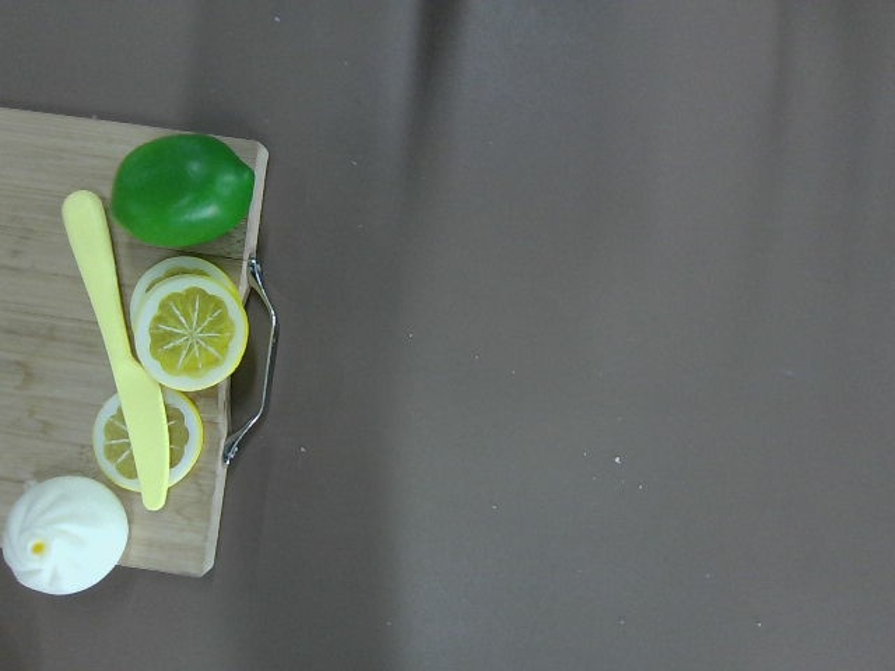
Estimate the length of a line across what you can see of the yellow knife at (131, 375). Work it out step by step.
Real size ≈ 16.7 cm
Edge pixels: (79, 192), (166, 496)
Size in the image = sqrt((166 - 79)^2 + (496 - 192)^2) = 316 px
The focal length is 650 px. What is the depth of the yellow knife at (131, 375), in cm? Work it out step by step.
Distance = focal length * real size / size in the image = 650 * 16.7 / 316 = 34.4 cm
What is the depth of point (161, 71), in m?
0.36
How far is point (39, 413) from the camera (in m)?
0.35
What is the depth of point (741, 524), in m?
0.36
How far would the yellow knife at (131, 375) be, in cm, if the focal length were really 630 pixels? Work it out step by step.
Distance = focal length * real size / size in the image = 630 * 16.7 / 316 = 33.3 cm
